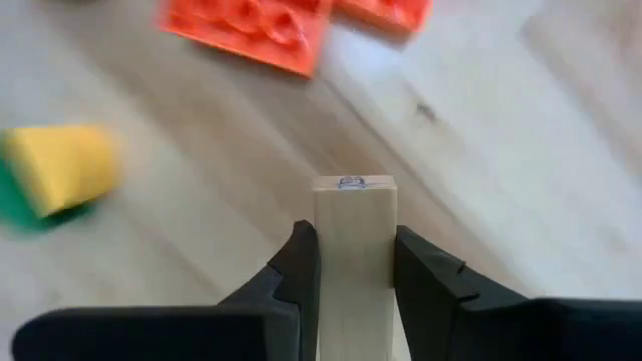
> Estimate the camera's range to pixel (590, 53). In centimeters, please.
14.8 cm.
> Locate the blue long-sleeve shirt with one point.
No blue long-sleeve shirt in view.
